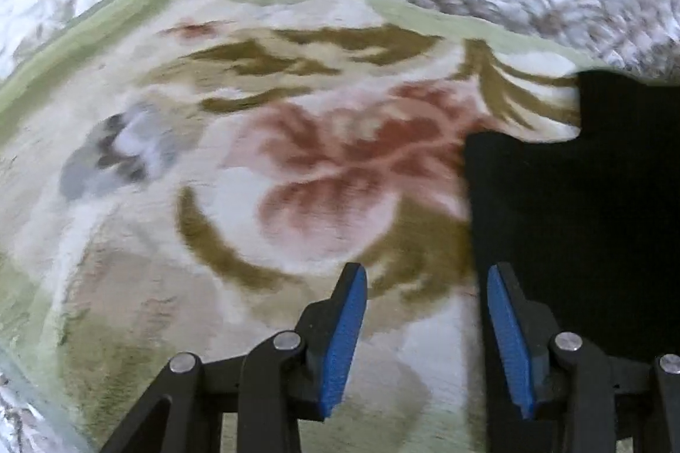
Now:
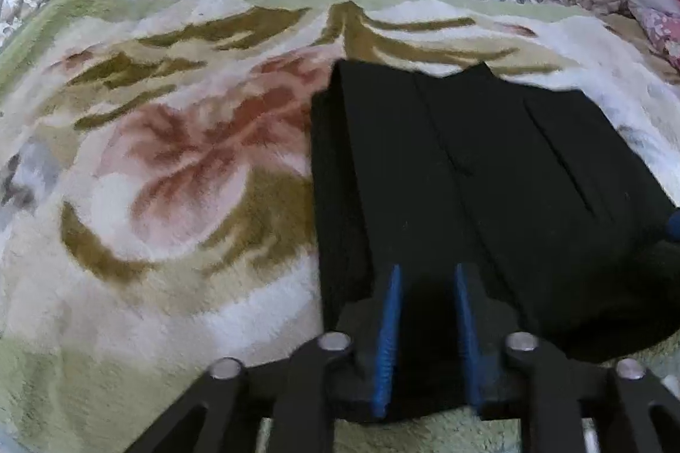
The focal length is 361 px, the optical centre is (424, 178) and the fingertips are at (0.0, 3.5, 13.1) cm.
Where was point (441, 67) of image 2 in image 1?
[564, 127]
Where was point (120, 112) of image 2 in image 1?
[252, 103]
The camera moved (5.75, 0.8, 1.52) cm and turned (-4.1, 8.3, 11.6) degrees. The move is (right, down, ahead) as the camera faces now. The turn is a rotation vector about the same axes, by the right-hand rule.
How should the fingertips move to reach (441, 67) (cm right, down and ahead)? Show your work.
Same point in image 1: (564, 127)
Lens distortion: too large to triangulate
Depth by eye ≈ 31.3 cm
Right of the camera ≈ 1.5 cm
Down from the camera ≈ -10.0 cm
Offset = (right, down, depth) − fingertips = (1.5, -10.0, 31.3) − (0.0, 3.5, 13.1) = (1.5, -13.5, 18.2) cm
Between the fingers? no
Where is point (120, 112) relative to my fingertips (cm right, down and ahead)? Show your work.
Same point in image 1: (252, 103)
Lens distortion: too large to triangulate
Depth by eye ≈ 18.7 cm
Right of the camera ≈ -21.7 cm
Down from the camera ≈ -4.7 cm
Offset = (right, down, depth) − fingertips = (-21.7, -4.7, 18.7) − (0.0, 3.5, 13.1) = (-21.7, -8.2, 5.6) cm
Between the fingers? no
